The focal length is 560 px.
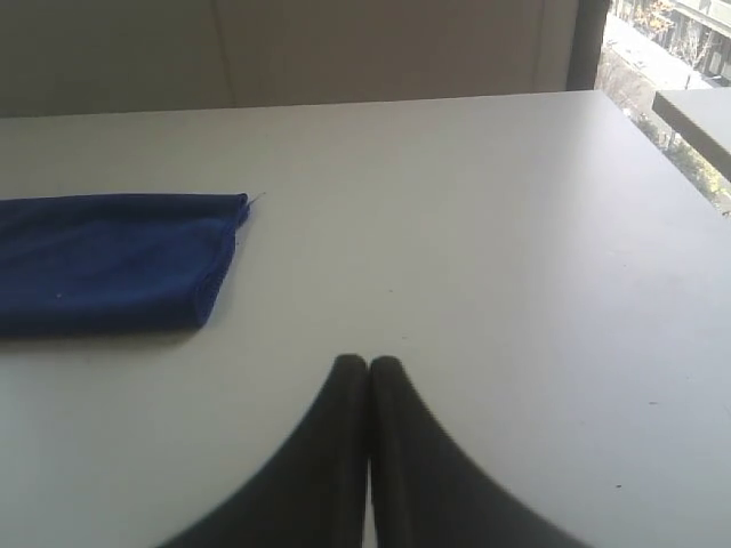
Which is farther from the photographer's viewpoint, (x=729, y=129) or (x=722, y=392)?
(x=729, y=129)

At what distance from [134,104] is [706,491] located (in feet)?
3.199

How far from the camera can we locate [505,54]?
1.080 metres

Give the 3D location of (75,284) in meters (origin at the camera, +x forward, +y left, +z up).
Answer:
(0.404, 0.205, -0.024)

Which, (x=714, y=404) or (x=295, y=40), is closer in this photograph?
(x=714, y=404)

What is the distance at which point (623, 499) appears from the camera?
0.269m

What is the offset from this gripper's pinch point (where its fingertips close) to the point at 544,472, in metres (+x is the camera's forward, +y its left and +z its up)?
(0.161, -0.088, -0.076)

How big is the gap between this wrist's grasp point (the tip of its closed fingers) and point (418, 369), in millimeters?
225

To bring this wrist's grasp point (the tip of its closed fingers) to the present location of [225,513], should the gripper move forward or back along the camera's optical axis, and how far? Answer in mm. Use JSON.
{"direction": "back", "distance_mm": 55}

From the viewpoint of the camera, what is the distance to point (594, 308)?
377 mm

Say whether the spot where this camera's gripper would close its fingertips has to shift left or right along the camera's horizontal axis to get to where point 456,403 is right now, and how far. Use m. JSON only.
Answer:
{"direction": "right", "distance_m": 0.050}

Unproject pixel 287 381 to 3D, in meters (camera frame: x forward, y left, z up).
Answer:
(0.338, 0.046, -0.078)

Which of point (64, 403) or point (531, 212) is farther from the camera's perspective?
point (531, 212)

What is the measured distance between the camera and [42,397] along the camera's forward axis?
0.339m

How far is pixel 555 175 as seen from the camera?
53.1 centimetres

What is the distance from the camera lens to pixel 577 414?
0.309m

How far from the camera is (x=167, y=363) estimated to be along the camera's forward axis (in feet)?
1.167

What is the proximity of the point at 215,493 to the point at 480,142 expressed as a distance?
1.454 feet

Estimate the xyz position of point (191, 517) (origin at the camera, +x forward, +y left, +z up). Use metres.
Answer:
(0.272, 0.083, -0.128)

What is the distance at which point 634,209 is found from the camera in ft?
1.563

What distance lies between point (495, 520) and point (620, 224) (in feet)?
1.450

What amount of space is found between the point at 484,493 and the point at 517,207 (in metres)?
0.440

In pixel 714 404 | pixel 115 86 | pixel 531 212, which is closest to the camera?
pixel 714 404

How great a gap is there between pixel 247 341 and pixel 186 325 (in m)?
0.044

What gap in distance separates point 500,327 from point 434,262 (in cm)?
8.2

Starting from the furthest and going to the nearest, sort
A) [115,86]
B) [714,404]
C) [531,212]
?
[115,86] → [531,212] → [714,404]

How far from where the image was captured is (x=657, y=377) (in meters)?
0.328
